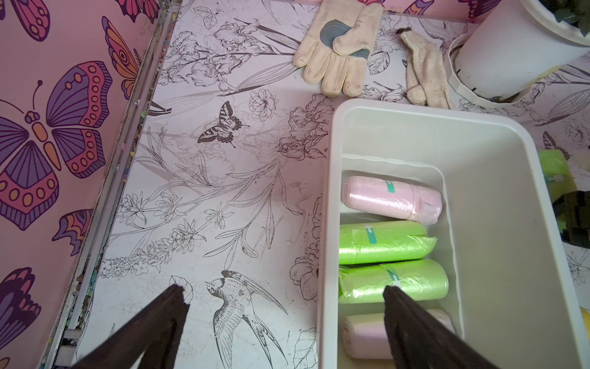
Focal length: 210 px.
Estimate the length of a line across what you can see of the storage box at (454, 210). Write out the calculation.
True size ≈ 24.7 cm
Opposite edges: (454, 111), (454, 327)
Size in pixels = 327 − 111 = 216 px
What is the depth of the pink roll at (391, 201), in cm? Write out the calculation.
True size ≈ 5.0 cm
Opposite edges: (388, 216), (396, 181)
Size in pixels = √((396 − 388)² + (216 − 181)²) = 36 px
Depth = focal length × true size / size in pixels = 210 × 5.0 / 36 = 29.2 cm
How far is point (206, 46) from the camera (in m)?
0.410
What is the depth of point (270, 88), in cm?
38.9
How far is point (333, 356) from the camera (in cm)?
15.7
